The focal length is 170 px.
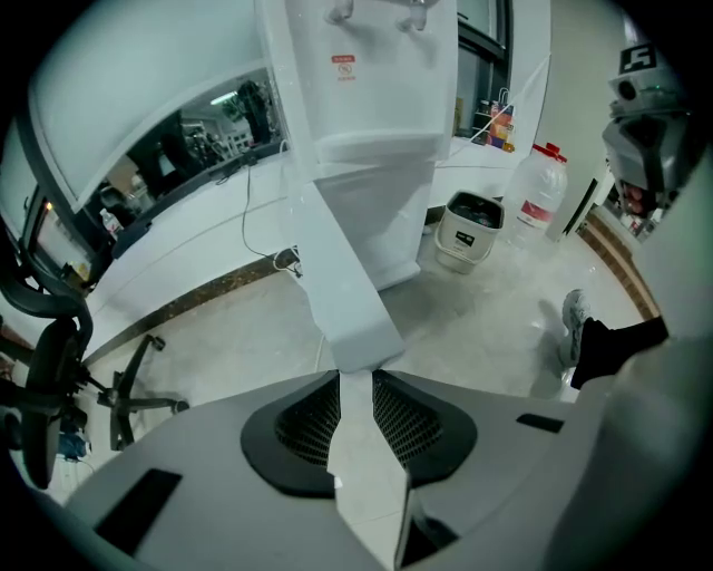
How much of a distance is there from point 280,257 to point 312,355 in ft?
1.31

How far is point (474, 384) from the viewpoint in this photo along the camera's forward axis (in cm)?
36.6

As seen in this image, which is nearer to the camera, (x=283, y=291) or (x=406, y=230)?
(x=406, y=230)

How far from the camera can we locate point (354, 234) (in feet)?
1.36

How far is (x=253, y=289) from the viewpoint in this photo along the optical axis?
0.65 meters

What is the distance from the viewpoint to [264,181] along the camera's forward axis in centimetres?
43.2

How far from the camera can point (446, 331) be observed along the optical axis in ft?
1.54

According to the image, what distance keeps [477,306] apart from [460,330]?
0.405 feet

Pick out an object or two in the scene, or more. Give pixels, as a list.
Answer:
- white water dispenser [374, 112]

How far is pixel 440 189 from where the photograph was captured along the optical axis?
2.161 feet

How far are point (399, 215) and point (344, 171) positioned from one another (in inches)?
8.89

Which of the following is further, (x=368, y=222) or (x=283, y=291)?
(x=283, y=291)

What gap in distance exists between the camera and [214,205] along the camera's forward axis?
411 mm

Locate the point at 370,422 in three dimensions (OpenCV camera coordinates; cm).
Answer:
(3.9, 34.1, 34.9)

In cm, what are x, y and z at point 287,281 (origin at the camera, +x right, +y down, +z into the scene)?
(-26.9, -1.7, 65.0)

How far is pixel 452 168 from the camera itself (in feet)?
1.96

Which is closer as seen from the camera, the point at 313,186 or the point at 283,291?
the point at 313,186

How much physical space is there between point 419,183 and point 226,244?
25.35 inches
